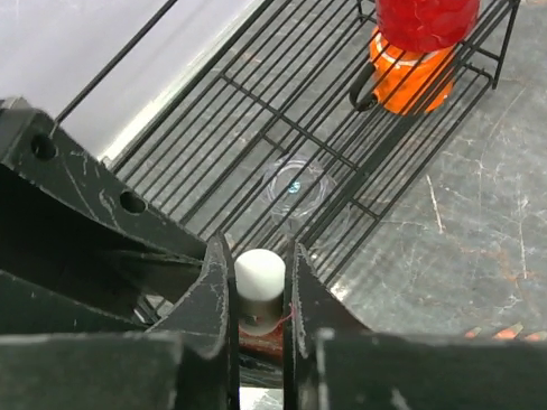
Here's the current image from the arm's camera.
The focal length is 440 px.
camera to pixel (101, 100) distance pls
I need it in inches.

~25.1 inches

I'd like to know the distance between pixel (484, 301) and pixel (101, 100). I need it in inches.

~22.1 inches

From the camera, how far is pixel (484, 301) (inches)?

~17.2 inches

What depth does the camera see pixel (112, 318) at (inches)?

~5.2 inches

Not the pixel distance, the real one: how far is pixel (164, 117) from pixel (112, 318) (inches)?

~20.5 inches

How far does the camera sit from pixel (164, 117) (inches)?

~24.3 inches

